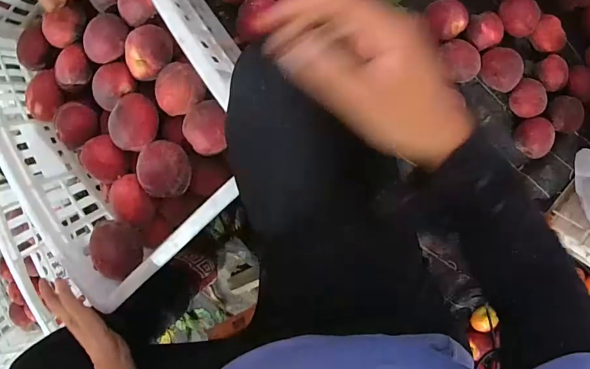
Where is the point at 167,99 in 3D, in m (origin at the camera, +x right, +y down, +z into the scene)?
(-0.182, -0.108, 0.534)

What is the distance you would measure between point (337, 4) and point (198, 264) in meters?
0.61

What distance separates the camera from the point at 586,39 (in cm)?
59.3

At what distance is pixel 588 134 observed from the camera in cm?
62.2

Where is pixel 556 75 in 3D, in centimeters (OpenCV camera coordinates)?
(47.2, -19.1, 60.0)

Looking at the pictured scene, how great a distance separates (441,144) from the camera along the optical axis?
0.23 meters

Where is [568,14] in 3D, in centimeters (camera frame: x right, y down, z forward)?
(51.4, -31.7, 58.6)

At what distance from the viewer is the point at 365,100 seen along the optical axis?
218 millimetres

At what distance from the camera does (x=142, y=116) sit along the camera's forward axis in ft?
1.75

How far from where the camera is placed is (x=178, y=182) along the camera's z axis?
0.54 m

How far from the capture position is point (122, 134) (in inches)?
20.65

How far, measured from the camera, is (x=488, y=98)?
26.89 inches

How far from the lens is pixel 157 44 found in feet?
1.64

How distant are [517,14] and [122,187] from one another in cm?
71.6
